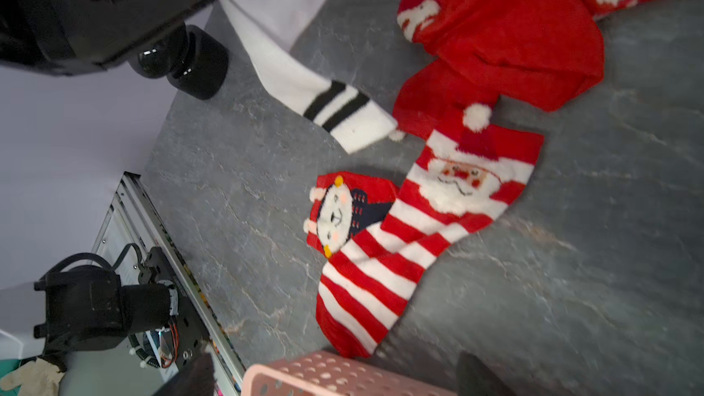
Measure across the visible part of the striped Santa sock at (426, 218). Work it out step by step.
Actual span ≈ 22.6 cm
Edges: (324, 332), (506, 129)
Span in pixels = sqrt((506 - 324)^2 + (332 - 129)^2) = 273 px
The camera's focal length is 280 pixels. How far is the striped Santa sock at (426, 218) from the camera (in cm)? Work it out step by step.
Distance from the camera = focal length * actual span / span in pixels = 280 * 22.6 / 273 = 23.2 cm
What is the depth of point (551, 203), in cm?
20.1
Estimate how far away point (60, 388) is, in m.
0.614
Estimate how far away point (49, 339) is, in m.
0.289
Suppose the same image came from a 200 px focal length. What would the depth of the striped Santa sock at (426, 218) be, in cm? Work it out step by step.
Distance from the camera = focal length * actual span / span in pixels = 200 * 22.6 / 273 = 16.6 cm
